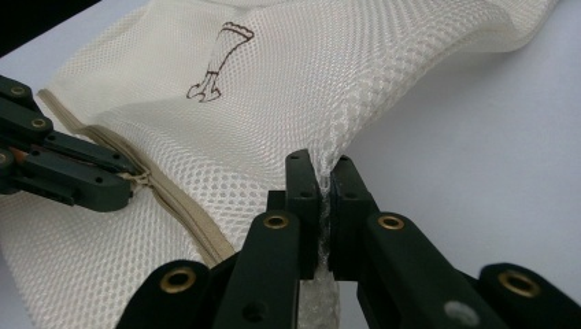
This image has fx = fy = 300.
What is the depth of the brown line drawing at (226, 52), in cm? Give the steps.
Real size ≈ 7.3 cm
Edge pixels: (201, 102), (241, 25)
Size in pixels = √((241 - 201)² + (102 - 25)²) = 87 px
Depth = focal length · real size / size in pixels = 300 · 7.3 / 87 = 25.2 cm
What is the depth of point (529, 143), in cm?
16.9
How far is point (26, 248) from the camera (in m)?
0.18
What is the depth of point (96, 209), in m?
0.17
